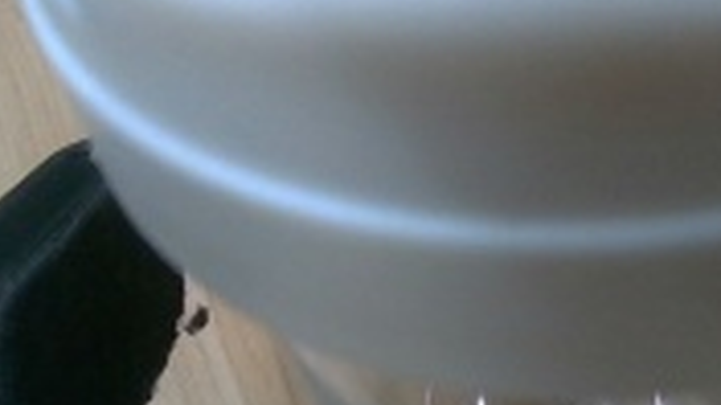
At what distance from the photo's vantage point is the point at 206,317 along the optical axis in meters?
0.166

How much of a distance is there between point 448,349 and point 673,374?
1.4 centimetres

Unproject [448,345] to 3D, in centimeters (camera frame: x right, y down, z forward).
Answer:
(0.6, 0.9, 5.5)

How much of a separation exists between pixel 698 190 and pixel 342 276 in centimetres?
2.1

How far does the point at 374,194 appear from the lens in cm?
5.0

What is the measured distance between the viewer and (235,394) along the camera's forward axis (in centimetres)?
15.6

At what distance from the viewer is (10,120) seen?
208mm

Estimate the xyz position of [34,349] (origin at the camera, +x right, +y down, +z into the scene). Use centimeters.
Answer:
(-2.4, 1.1, 7.1)

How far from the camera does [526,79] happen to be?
0.045m

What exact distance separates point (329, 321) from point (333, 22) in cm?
1.7

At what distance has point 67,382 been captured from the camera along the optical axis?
0.248 feet

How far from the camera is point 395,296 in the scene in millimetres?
54

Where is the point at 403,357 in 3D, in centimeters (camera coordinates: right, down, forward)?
(0.3, 0.9, 5.3)

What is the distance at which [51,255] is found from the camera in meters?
0.072

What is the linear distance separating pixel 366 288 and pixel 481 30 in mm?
18

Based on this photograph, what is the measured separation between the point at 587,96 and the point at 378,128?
0.44 inches

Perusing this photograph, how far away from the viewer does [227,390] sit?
0.157 meters
